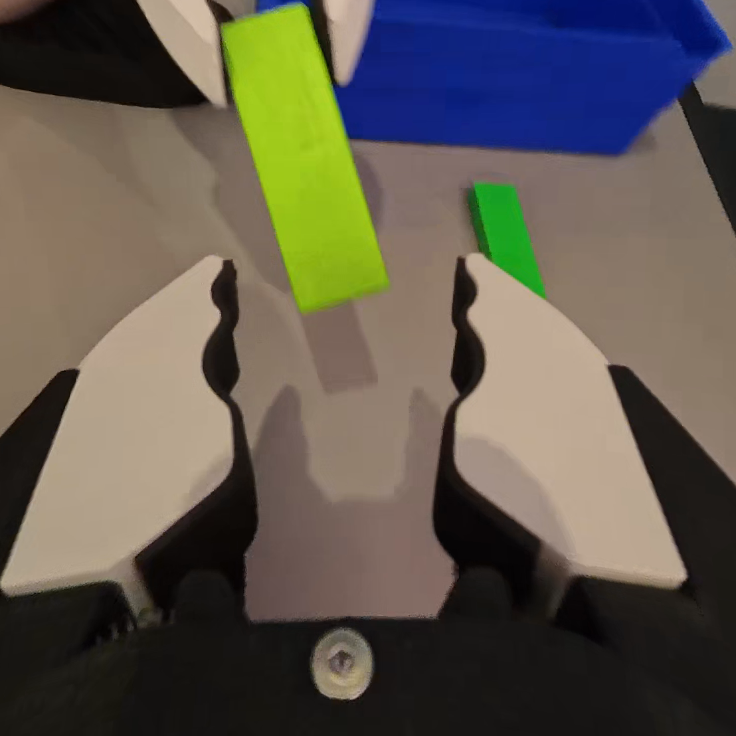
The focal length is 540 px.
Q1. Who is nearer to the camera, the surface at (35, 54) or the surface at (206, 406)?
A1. surface at (206, 406)

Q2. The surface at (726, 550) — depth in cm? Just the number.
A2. 7.0

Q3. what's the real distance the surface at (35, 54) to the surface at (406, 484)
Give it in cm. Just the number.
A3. 36.8

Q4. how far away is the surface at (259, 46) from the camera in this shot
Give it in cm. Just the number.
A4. 14.9

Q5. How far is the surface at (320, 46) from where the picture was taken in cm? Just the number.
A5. 15.5

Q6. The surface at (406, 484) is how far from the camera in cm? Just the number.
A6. 27.6

